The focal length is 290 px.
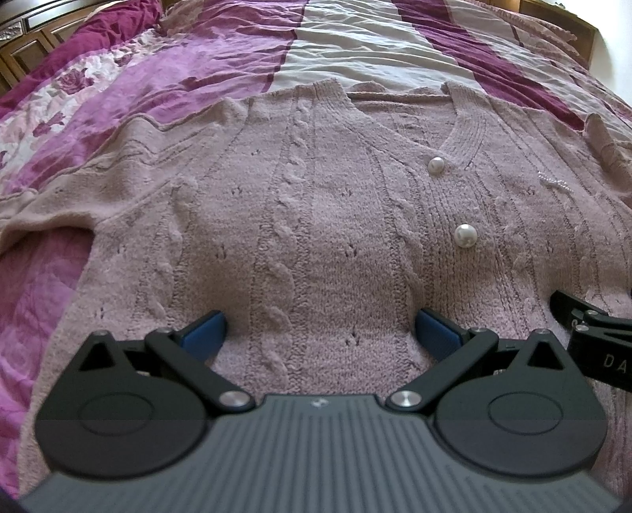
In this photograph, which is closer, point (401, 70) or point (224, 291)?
point (224, 291)

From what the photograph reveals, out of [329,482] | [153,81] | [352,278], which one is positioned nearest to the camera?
[329,482]

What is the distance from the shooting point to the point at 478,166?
20.5 centimetres

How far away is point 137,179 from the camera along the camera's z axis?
0.691 ft

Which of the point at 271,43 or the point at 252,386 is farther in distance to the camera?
the point at 271,43

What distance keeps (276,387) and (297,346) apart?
2.1 centimetres

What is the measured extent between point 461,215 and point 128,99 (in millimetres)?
524

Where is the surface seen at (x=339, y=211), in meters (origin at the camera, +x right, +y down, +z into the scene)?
(0.011, -0.020, 0.179)

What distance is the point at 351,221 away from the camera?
0.566 ft

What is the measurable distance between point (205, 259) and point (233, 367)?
2.58 inches

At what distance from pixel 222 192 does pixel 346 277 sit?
10.7 centimetres

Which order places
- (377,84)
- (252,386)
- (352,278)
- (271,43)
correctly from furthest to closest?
1. (271,43)
2. (377,84)
3. (352,278)
4. (252,386)

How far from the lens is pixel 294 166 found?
0.692 ft

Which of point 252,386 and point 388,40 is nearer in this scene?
point 252,386

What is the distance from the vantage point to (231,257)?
15.9 centimetres

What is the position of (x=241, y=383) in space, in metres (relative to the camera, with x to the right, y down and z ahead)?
(-0.035, 0.063, 0.118)

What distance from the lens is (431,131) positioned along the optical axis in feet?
0.804

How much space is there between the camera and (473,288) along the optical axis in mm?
145

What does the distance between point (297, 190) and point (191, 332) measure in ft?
0.392

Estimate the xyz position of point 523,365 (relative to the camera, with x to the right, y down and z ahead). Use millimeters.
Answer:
(56, 34, 61)

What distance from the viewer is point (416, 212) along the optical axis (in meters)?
0.174

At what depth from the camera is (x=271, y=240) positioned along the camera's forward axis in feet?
0.536

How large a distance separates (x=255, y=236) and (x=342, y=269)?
0.054 metres
